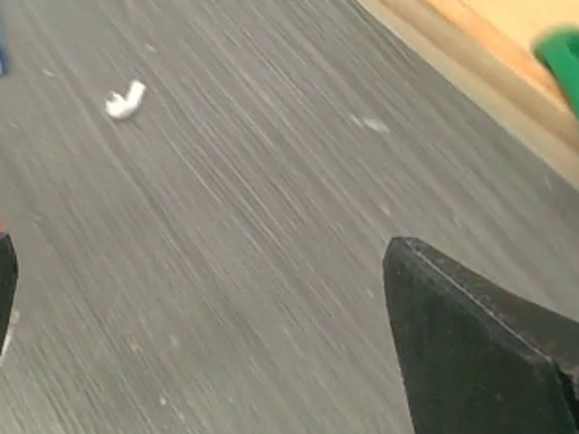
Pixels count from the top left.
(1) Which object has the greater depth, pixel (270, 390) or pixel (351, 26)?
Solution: pixel (351, 26)
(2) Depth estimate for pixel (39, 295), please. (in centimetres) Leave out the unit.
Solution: 41.9
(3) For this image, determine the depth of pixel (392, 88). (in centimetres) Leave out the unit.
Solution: 48.4
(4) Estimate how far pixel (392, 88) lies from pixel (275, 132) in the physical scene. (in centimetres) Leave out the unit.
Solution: 8.4
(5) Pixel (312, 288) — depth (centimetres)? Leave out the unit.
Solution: 42.7
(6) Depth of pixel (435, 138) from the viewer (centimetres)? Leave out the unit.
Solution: 46.9
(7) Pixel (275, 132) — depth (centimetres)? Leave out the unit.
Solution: 46.8
